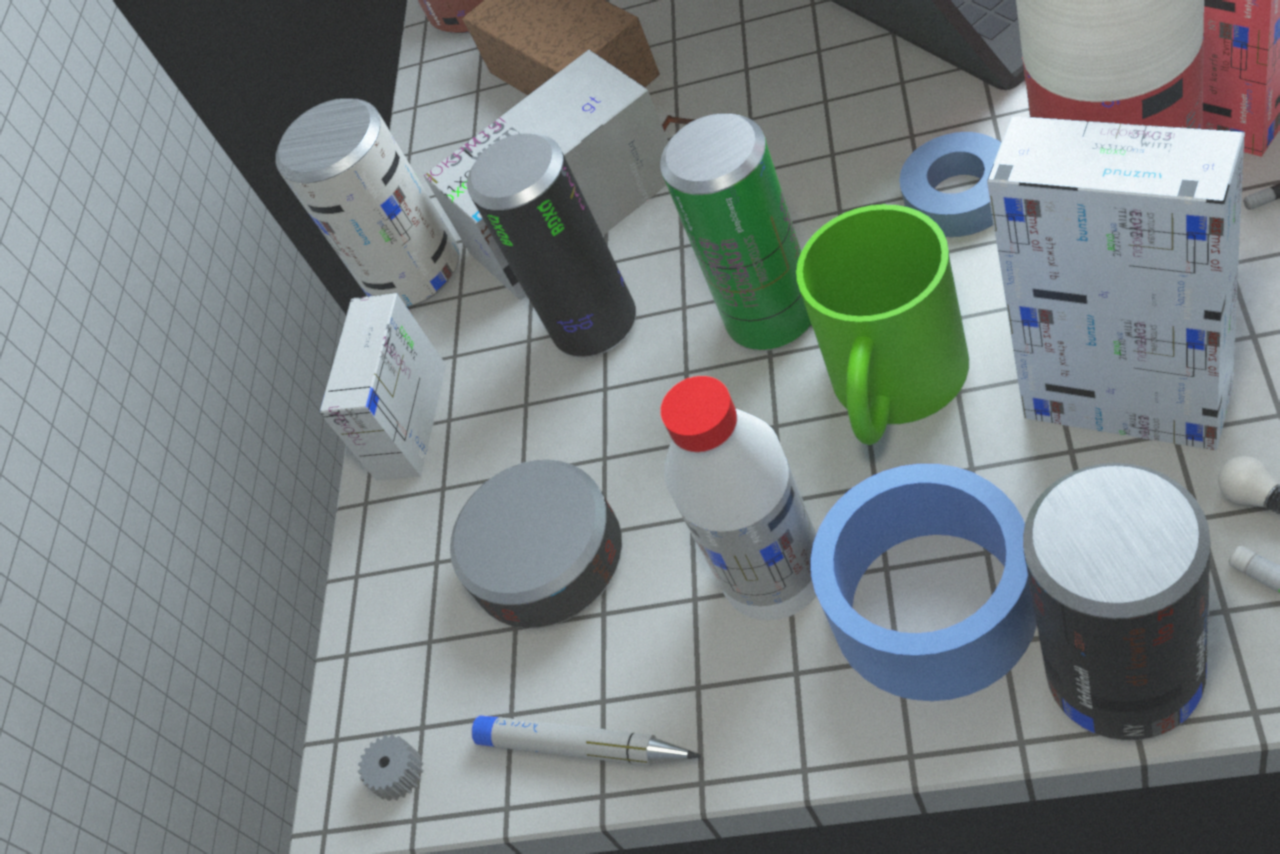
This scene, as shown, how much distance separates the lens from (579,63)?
853mm

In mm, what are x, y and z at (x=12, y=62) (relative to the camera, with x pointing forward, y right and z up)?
(1165, -520, 302)

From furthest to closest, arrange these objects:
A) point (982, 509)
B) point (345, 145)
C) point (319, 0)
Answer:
point (319, 0), point (345, 145), point (982, 509)

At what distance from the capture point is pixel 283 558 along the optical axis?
144.5cm

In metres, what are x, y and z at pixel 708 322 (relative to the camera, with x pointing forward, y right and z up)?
(0.800, 0.039, 0.060)

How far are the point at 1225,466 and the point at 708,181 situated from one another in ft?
0.888

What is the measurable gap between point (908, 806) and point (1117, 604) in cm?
17.0

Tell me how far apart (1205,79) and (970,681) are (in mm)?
346

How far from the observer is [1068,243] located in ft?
1.903

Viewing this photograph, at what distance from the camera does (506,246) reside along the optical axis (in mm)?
740

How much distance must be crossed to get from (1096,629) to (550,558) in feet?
0.916

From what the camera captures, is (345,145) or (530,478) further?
(345,145)

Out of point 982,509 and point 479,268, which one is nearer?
point 982,509

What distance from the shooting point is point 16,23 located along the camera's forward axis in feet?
3.872

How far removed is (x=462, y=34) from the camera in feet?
3.383

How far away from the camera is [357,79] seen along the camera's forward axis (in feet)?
8.795

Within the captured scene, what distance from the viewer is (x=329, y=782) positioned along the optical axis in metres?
0.704
